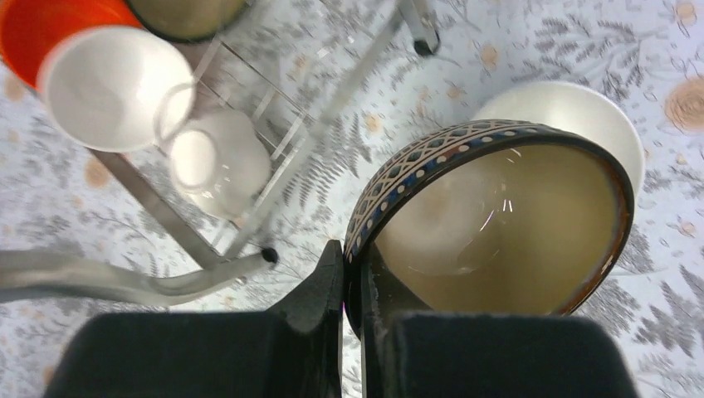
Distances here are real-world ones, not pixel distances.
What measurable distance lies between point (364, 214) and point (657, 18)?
310 millimetres

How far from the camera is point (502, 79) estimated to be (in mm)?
305

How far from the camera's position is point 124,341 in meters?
0.03

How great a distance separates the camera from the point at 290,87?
0.36 metres

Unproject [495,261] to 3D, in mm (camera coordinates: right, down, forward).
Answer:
(66, 28, 169)

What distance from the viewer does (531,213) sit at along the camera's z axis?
15.9 cm

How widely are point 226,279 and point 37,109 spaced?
40.5 cm

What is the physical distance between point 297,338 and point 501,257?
0.484ft

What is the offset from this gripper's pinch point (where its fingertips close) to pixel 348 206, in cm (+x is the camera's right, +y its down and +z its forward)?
(-0.6, -1.5, 20.4)

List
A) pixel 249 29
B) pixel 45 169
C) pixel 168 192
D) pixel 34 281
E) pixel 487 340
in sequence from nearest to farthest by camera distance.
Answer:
pixel 487 340
pixel 34 281
pixel 249 29
pixel 168 192
pixel 45 169

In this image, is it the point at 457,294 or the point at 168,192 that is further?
the point at 168,192

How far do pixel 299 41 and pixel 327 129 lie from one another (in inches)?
3.69

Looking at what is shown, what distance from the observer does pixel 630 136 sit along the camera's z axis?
22.6 cm

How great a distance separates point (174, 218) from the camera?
33.5 centimetres

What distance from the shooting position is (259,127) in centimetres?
37.5

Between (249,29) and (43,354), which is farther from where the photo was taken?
(43,354)

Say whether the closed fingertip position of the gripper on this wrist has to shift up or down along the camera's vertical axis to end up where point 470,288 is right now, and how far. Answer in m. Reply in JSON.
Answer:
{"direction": "down", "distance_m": 0.022}

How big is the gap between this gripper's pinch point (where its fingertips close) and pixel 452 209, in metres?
0.05

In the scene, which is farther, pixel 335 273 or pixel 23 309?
pixel 23 309

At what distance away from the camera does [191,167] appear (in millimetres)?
296

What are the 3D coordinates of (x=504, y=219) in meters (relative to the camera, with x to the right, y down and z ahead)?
(0.069, 0.008, 0.166)

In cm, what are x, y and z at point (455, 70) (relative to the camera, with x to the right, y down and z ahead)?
(8.8, -11.7, 31.5)

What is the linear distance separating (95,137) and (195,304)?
0.684ft

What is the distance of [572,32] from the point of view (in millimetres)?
287

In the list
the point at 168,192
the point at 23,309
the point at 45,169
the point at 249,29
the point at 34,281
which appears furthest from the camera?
the point at 23,309

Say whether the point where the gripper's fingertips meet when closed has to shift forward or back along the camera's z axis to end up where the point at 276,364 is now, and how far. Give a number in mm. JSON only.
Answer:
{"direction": "back", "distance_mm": 117}

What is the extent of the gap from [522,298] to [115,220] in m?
0.47
